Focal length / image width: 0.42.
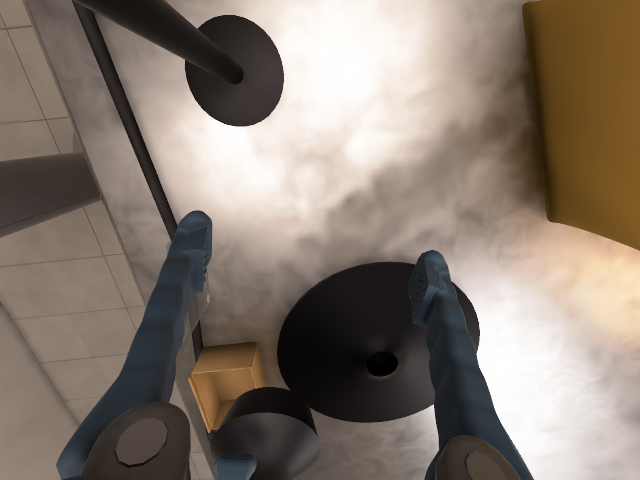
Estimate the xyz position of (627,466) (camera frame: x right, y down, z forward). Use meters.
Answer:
(0.781, 0.575, 0.716)

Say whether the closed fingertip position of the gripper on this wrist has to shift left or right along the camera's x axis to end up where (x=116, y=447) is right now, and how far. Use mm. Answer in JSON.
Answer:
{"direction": "left", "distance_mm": 38}

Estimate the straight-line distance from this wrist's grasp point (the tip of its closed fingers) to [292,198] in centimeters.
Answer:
25.4

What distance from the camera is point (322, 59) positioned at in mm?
352

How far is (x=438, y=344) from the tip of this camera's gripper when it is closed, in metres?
0.087

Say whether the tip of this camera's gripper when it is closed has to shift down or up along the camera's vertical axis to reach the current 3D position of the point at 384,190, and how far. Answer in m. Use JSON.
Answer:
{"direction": "up", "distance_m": 0.082}

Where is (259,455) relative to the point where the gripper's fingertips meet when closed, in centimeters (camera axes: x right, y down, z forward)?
(-5.7, 20.4, 10.1)

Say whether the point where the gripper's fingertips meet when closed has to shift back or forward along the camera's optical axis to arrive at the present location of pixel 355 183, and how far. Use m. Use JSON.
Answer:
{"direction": "forward", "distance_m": 0.236}

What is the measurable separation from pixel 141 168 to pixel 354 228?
312 mm

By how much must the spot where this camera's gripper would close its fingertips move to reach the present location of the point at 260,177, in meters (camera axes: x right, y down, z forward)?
(-0.083, -0.098, 0.227)

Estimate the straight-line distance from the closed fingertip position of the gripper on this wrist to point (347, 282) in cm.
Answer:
29.4

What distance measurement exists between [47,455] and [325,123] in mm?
2365

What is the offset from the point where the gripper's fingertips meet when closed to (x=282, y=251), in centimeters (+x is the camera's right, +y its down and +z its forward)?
(-5.7, 1.0, 27.3)

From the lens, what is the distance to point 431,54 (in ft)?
1.165

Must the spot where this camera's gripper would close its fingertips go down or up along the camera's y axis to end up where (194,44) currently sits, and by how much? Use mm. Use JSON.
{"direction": "up", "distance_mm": 144}

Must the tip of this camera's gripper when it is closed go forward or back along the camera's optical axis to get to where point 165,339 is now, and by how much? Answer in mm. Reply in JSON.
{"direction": "back", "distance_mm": 91}

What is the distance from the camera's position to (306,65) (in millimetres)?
354

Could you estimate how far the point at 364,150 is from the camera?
1.299ft

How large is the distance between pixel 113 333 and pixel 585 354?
1.924 m

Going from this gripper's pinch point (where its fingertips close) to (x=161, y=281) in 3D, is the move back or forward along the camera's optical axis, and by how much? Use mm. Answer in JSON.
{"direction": "back", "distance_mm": 67}
